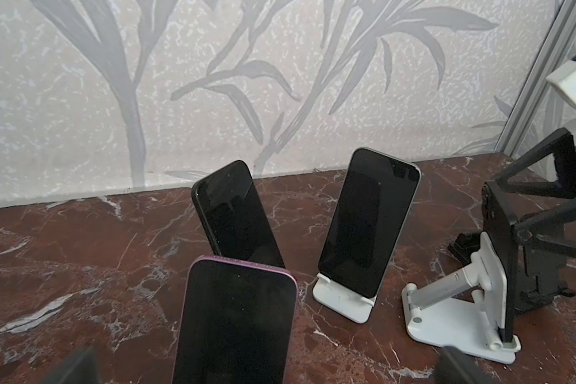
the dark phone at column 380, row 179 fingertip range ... 29 centimeters
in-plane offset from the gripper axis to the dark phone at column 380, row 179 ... right 12 centimeters, down 9 centimeters
